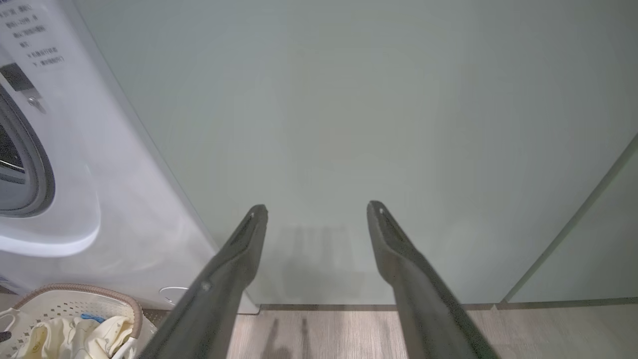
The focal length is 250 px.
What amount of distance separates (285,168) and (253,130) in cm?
4.4

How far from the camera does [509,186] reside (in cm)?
22.6

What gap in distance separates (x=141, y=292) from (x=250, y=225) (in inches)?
18.98

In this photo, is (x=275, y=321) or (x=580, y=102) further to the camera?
(x=275, y=321)

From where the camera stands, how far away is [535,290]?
0.358 meters

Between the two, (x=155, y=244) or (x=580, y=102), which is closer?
(x=580, y=102)

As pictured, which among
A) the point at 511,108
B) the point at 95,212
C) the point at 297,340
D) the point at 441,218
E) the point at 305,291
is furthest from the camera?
the point at 297,340

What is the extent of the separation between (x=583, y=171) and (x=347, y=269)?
27.0cm

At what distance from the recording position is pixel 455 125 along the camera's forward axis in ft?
0.615

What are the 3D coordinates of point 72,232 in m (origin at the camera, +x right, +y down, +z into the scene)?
(-0.363, 0.077, 0.345)

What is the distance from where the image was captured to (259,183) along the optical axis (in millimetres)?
234

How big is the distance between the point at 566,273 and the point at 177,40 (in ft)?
1.716

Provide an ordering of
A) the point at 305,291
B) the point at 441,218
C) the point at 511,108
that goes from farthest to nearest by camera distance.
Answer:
1. the point at 305,291
2. the point at 441,218
3. the point at 511,108

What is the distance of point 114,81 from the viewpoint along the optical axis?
174 mm

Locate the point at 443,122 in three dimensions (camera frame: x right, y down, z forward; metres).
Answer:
(0.097, -0.044, 0.185)

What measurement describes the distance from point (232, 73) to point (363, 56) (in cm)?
9.0

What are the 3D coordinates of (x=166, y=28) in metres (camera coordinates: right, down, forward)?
(-0.096, -0.096, 0.150)

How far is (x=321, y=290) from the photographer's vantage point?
377 millimetres

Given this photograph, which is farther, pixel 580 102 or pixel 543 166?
pixel 543 166

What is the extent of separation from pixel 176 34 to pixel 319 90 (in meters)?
0.099

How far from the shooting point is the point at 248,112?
18.7cm

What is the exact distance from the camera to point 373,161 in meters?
0.213

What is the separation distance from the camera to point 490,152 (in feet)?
0.661
